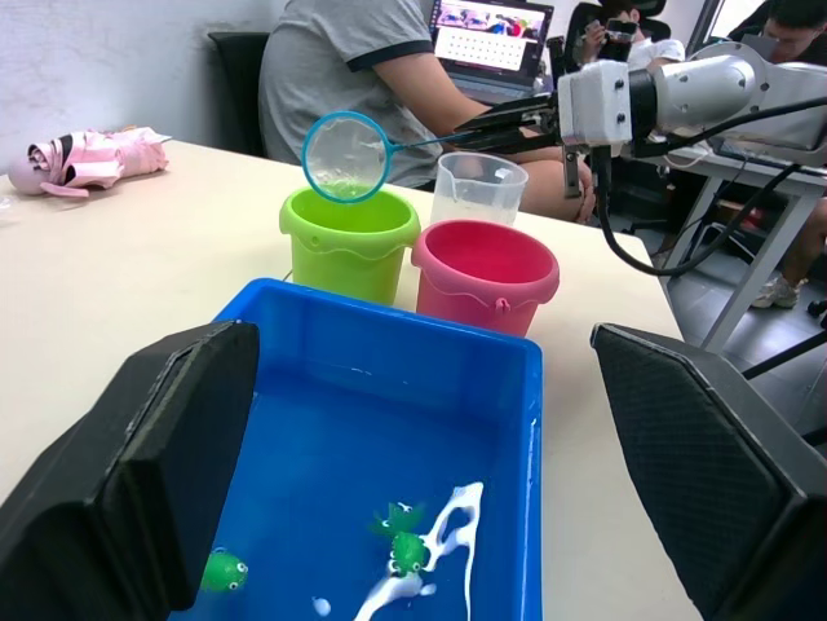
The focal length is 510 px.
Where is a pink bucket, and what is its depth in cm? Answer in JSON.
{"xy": [495, 271], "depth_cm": 46.6}
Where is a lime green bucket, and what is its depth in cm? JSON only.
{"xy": [349, 246], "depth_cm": 40.5}
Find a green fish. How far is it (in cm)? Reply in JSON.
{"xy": [225, 572], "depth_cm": 23.0}
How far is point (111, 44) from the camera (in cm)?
72.4
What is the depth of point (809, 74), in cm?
34.8
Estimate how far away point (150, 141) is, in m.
0.699
